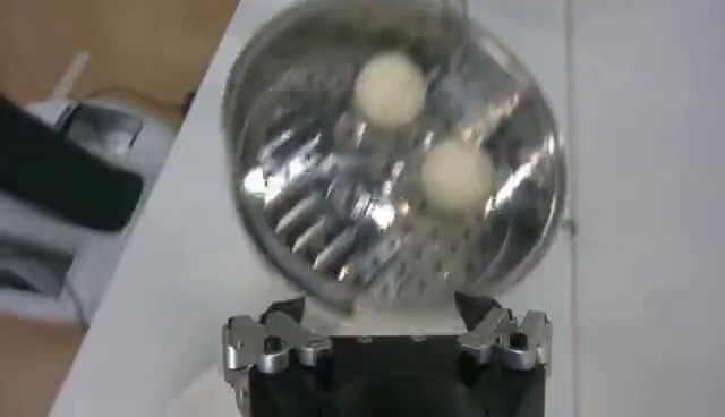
[request] Say the depth of the spot at x=416, y=19. [mm] Roughly is fine.
[reply] 370
[request] Compute the norm of the vector from the baozi at x=390, y=86 to the spot at x=671, y=53. [mm] Roughly is fine.
[reply] 605
[request] is the camera less than 800mm away from the baozi at x=390, y=86
Return a boolean.
[reply] True
[request] What is the distance between the camera and the spot at x=168, y=246 (mm)? Roughly is fine.
[reply] 444
[request] What is the depth value of the spot at x=458, y=175 (mm)? Roughly is fine.
[reply] 335
[request] Depth order question: does the spot at x=173, y=162 come after the spot at x=104, y=74 going away from the camera? Return a boolean.
[reply] False
